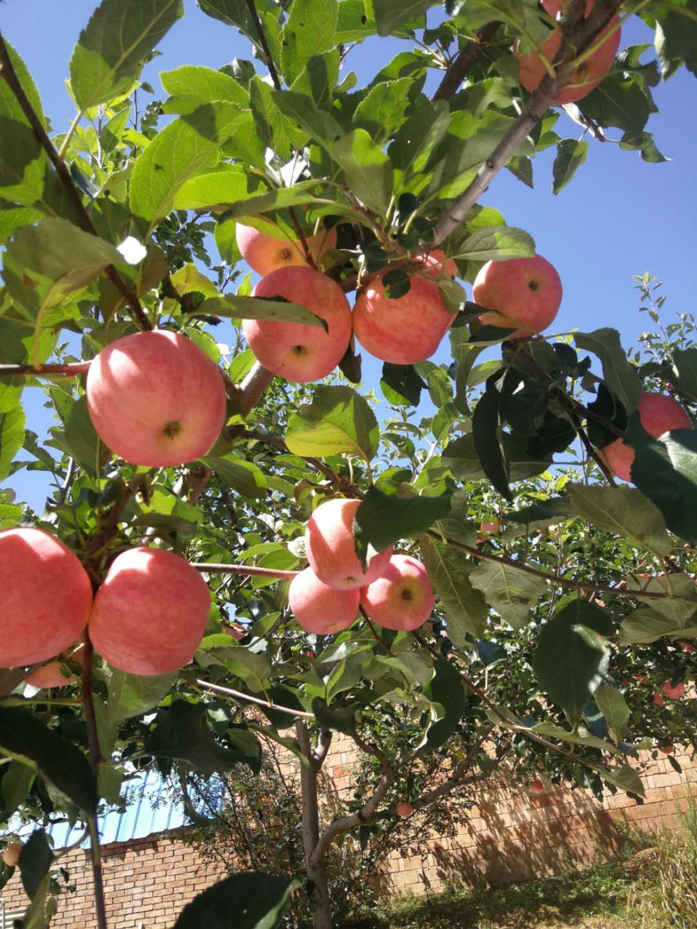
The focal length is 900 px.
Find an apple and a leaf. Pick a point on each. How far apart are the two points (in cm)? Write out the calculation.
Apple: pixel (155, 399), depth ≈ 52.6 cm
Leaf: pixel (260, 309), depth ≈ 54.7 cm
Gap across the image ≈ 8.1 cm
Depth gap = 54.7 − 52.6 = 2.1 cm
Straight-line distance = √(gap across the image² + depth gap²) = √(8.1² + 2.1²) = 8.4 cm
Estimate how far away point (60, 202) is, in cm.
55.8
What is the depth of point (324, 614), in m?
0.812
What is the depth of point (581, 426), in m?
0.771
